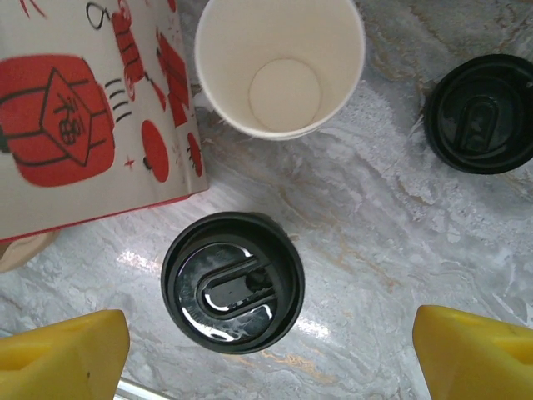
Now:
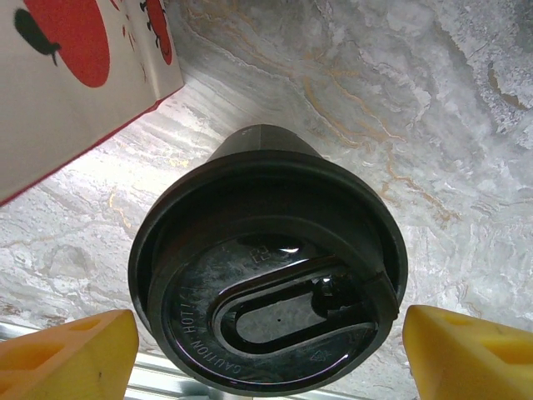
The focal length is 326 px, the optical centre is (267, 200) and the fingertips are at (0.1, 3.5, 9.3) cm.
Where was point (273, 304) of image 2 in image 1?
[227, 282]
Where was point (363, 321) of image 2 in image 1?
[270, 294]
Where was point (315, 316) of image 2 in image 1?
[247, 290]
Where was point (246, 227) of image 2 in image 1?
[216, 240]
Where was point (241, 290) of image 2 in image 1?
[212, 273]
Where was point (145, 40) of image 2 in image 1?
[187, 165]
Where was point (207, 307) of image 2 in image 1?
[196, 283]
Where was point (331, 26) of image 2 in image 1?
[294, 156]
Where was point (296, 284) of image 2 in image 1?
[238, 270]
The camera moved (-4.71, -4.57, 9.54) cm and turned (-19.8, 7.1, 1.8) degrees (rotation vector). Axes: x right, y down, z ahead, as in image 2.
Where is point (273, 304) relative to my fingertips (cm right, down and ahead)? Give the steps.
Same point in image 1: (227, 282)
Lens distortion: small
With the camera's turn undone = (227, 282) rotated by (19.8, -7.1, -1.8) degrees = (187, 170)
Parallax in y = 170 - 304 = -134 px
Pixels from centre = 170 - 200 = -30 px
Depth = (focal length * move down - pixels from centre * move ahead) / parallax = (326 * (-4.57) - (-30) * 9.54) / (-134) = (-1489.82 - (-286.2)) / (-134) = -1203.62 / (-134) = 9.0 cm
Right of the camera = (x - centre x) * depth / focal length = (273 - 267) * 9.0 / 326 = 0.2 cm
Down from the camera = (y - centre y) * depth / focal length = (304 - 200) * 9.0 / 326 = 2.9 cm
From the fingertips = (right, down, depth) - fingertips = (0.2, 2.9, 9.0) - (0.1, 3.5, 9.3) = (0.1, -0.6, -0.3) cm
Between the fingers? yes
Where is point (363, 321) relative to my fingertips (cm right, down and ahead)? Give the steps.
Same point in image 1: (270, 294)
Lens distortion: small
With the camera's turn undone = (270, 294) rotated by (19.8, -7.1, -1.8) degrees = (231, 179)
Parallax in y = 179 - 321 = -142 px
Pixels from centre = 179 - 200 = -21 px
Depth = (focal length * move down - pixels from centre * move ahead) / parallax = (326 * (-4.57) - (-21) * 9.54) / (-142) = (-1489.82 - (-200.34)) / (-142) = -1289.48 / (-142) = 9.1 cm
Right of the camera = (x - centre x) * depth / focal length = (363 - 267) * 9.1 / 326 = 2.7 cm
Down from the camera = (y - centre y) * depth / focal length = (321 - 200) * 9.1 / 326 = 3.4 cm
From the fingertips = (right, down, depth) - fingertips = (2.7, 3.4, 9.1) - (0.1, 3.5, 9.3) = (2.6, -0.1, -0.2) cm
Between the fingers? maybe
